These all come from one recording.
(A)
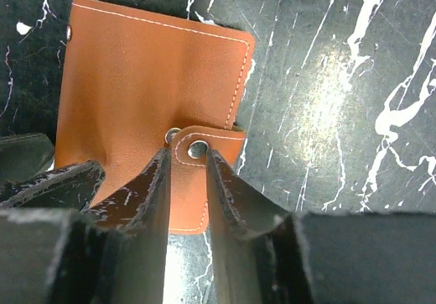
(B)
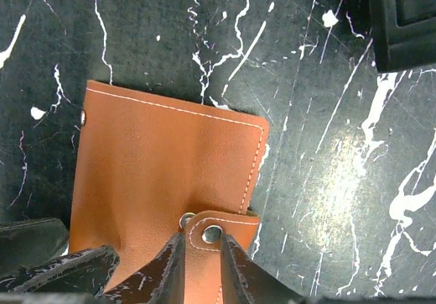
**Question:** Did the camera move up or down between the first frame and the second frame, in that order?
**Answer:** up

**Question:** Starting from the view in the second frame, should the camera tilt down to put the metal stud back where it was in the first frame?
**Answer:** yes

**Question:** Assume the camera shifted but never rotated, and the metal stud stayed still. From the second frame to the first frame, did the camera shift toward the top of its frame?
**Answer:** no

